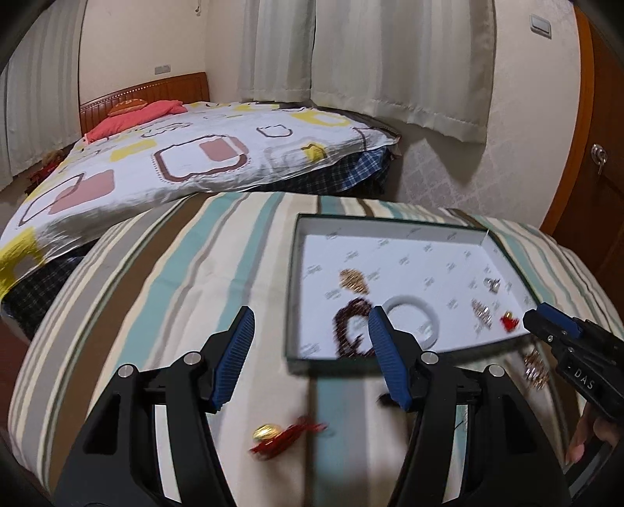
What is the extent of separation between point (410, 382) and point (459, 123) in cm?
87.3

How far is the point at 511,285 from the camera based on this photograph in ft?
0.873

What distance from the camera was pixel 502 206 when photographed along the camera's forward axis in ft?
2.300

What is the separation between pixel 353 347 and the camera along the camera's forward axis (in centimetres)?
20.6

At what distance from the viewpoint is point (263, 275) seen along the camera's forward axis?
0.903 ft

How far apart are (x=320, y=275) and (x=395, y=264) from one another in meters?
0.102

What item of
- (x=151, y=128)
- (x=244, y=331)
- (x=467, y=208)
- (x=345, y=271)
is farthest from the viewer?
(x=151, y=128)

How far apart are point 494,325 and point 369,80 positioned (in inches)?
37.07

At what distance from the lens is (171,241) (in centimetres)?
31.9

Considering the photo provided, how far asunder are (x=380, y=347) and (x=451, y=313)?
0.658ft

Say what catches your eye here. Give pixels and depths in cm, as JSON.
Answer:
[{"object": "red charm", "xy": [282, 436], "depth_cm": 13.5}, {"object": "cloth", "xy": [156, 281], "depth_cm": 25.3}]

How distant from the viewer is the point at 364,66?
742mm

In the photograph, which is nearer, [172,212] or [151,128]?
[172,212]

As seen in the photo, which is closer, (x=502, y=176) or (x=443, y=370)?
(x=443, y=370)

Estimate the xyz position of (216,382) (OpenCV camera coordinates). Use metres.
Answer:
(-0.030, 0.041, 0.063)

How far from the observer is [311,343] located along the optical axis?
21.1cm

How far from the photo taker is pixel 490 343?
0.551 ft

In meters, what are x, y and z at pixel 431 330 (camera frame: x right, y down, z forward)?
(0.126, 0.084, 0.223)
